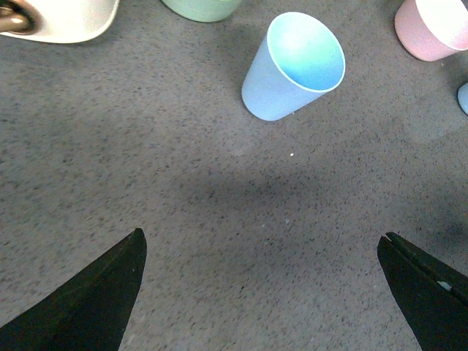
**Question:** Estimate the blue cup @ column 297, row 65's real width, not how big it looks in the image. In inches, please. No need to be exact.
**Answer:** 3 in

